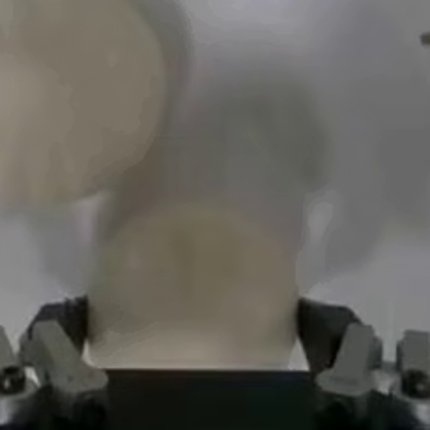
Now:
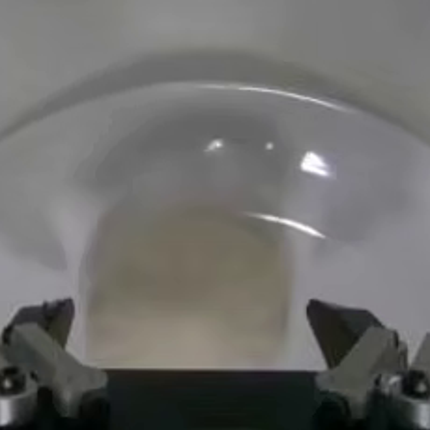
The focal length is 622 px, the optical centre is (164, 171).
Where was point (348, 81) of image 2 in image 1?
out of view
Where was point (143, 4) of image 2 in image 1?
out of view
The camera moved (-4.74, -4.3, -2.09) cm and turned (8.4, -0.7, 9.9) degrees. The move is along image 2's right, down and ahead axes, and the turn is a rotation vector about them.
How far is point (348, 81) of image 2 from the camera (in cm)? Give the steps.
Same point in image 1: out of view, so can't triangulate
Depth by eye ≈ 28.6 cm
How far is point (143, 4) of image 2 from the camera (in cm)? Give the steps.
Same point in image 1: out of view, so can't triangulate
Depth by eye ≈ 28.3 cm
